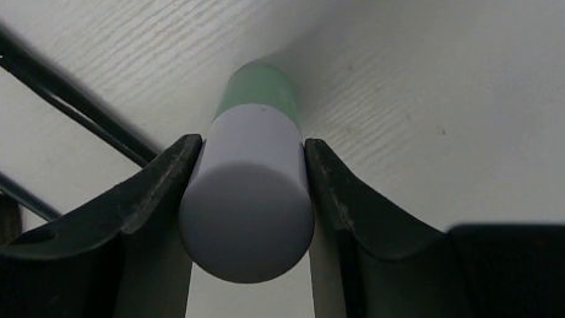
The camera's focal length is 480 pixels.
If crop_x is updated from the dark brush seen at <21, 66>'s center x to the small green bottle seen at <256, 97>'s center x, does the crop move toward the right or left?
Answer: right
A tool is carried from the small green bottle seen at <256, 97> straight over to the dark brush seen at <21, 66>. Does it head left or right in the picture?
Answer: left
